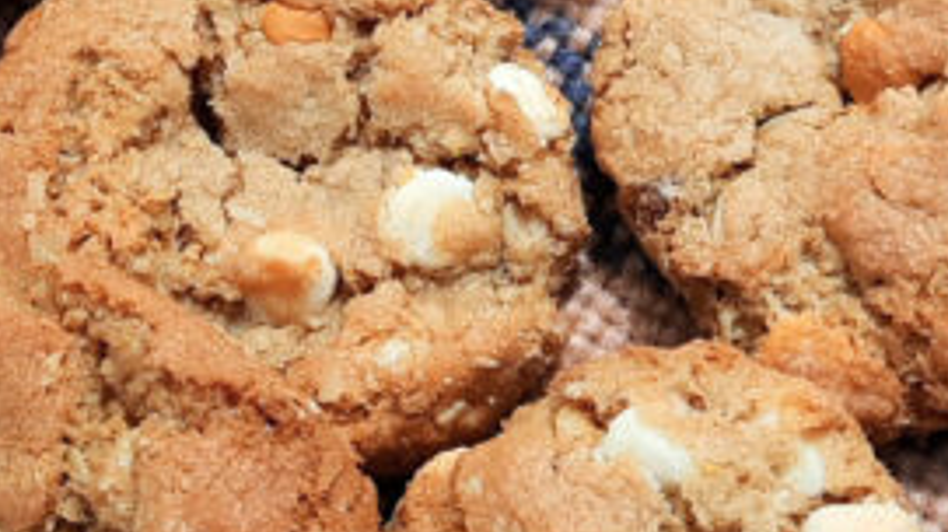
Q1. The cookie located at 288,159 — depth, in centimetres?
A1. 32.5

